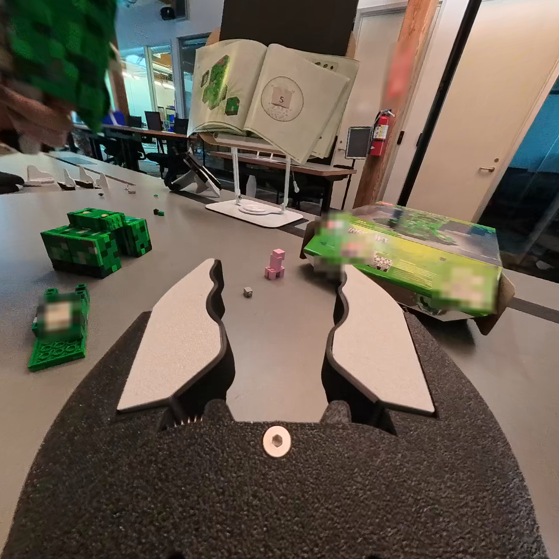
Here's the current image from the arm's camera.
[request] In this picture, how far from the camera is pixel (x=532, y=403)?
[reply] That's 20.2 cm.
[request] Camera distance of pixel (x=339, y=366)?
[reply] Estimated at 7.0 cm.
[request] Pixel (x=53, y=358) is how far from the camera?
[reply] 18.0 cm from the camera.
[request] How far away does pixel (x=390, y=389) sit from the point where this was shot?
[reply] Around 6.3 cm.
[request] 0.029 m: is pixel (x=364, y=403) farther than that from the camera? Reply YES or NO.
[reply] YES
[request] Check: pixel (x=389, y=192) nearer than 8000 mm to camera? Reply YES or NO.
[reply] YES
